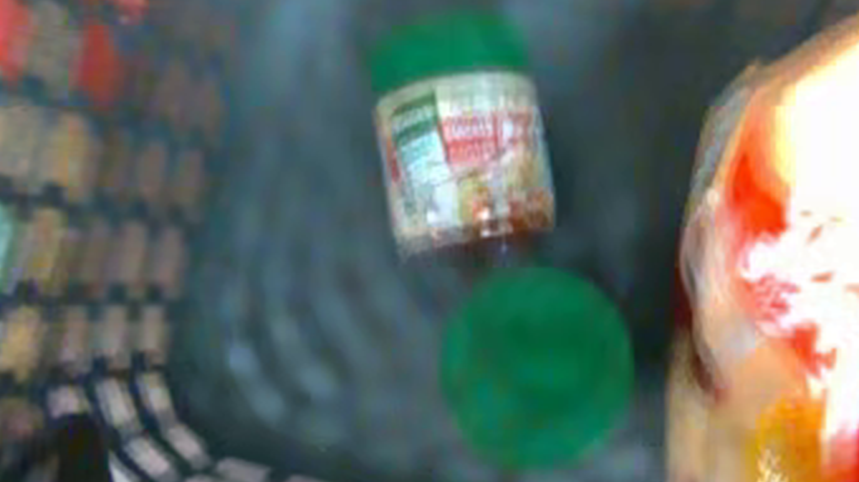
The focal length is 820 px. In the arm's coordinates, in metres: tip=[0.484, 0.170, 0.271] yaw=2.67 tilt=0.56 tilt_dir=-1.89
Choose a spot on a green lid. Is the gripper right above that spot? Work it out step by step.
Green lid: at (534, 346)
Going straight down, the gripper lands at: (599, 325)
Gap right in the picture ~ -0.022 m
Gap up in the picture ~ -0.007 m
Picture right, in the arm's axes = (cos(yaw), sin(yaw)) = (cos(2.67), sin(2.67)) = (-0.891, 0.454)
Picture up, in the arm's axes = (-sin(yaw), cos(yaw)) = (-0.454, -0.891)
Move = gap right * picture right + gap up * picture up = -0.022 * (-0.891, 0.454) + (-0.007) * (-0.454, -0.891) = (0.023, -0.004) m
Goal = tip + move = (0.484, 0.170) + (0.023, -0.004) = (0.507, 0.166) m
Distance to move = sqrt(0.023**2 + (-0.004)**2) = 0.023 m
Lined up (within 0.02 m)? 0.023 >= 0.02, so no
